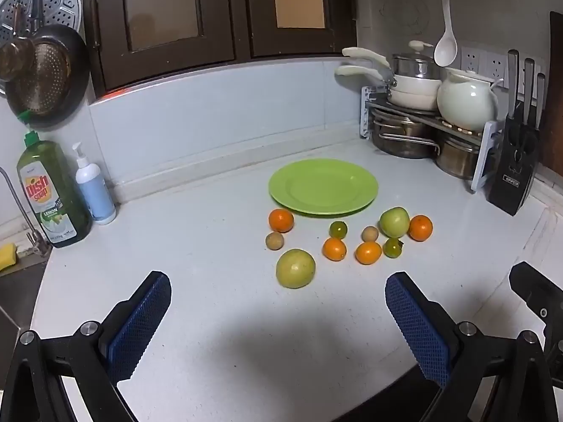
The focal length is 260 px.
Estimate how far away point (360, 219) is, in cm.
44.1
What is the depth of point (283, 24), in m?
0.603
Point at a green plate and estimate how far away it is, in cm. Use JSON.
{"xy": [313, 186], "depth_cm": 53.9}
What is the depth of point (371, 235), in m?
0.379
